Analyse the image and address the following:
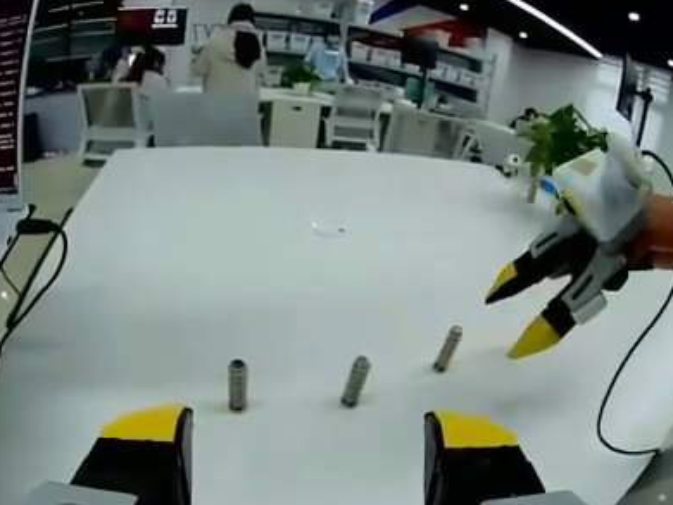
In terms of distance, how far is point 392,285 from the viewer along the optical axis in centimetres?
51.8

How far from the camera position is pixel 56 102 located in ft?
10.096

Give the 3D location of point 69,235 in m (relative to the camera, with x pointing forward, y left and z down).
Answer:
(0.487, 0.439, -0.027)

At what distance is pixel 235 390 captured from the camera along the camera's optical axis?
275 mm

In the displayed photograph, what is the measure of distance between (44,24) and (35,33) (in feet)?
0.977

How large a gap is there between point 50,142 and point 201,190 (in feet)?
13.476

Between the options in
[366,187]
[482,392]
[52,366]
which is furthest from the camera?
[366,187]

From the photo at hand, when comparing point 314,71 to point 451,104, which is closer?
point 314,71

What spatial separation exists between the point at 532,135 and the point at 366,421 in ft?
2.832

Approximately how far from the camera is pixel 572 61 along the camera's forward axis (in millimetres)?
5040

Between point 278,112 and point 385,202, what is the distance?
93.21 inches

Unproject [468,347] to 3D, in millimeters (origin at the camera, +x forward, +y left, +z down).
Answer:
(416, -162, 116)

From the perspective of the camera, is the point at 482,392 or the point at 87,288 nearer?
the point at 482,392

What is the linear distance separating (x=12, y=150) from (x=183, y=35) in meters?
3.256

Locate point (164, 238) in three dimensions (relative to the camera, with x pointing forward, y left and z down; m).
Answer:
(0.528, 0.269, -0.021)

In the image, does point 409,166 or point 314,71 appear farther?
point 314,71

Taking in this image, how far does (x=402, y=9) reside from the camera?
5345 mm

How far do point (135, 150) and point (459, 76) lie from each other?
21.296 ft

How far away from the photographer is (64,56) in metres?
3.664

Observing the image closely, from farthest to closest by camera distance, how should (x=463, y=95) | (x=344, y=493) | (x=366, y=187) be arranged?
(x=463, y=95) > (x=366, y=187) > (x=344, y=493)

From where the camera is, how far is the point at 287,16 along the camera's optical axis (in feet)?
15.340

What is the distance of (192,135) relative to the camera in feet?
3.778

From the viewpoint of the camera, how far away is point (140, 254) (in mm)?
480
